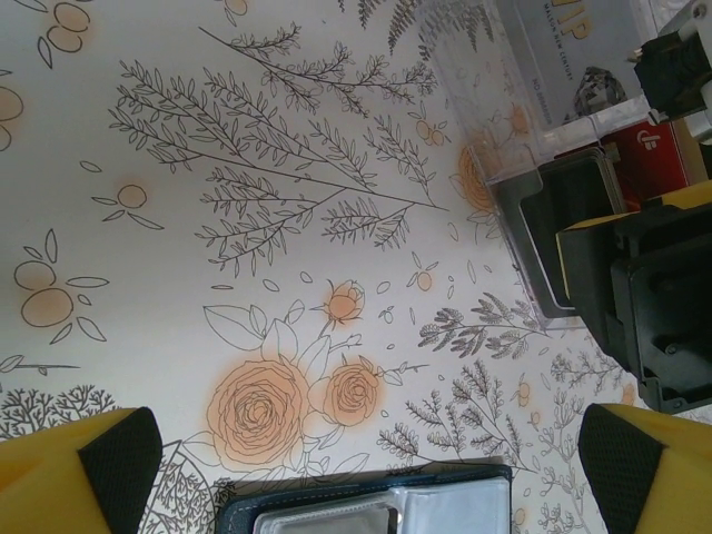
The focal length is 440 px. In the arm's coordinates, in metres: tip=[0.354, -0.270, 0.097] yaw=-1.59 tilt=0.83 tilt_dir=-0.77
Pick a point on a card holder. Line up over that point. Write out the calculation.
Card holder: at (367, 506)
Where the gripper would land: (236, 384)
Gap right in the picture ≈ 0.049 m
Gap up in the picture ≈ -0.052 m
Picture right, in the arm's axes = (cos(yaw), sin(yaw)) = (cos(-1.59), sin(-1.59)) = (-0.019, -1.000)
Picture up, in the arm's axes = (-sin(yaw), cos(yaw)) = (1.000, -0.019)
Move = gap right × picture right + gap up × picture up = 0.049 × (-0.019, -1.000) + (-0.052) × (1.000, -0.019) = (-0.053, -0.048) m
New position = tip + move = (0.354, -0.270) + (-0.053, -0.048) = (0.301, -0.318) m
Length of the move = √((-0.053)² + (-0.048)²) = 0.072 m
Lined up before moving (within 0.02 m)? 0.072 ≥ 0.02, so no
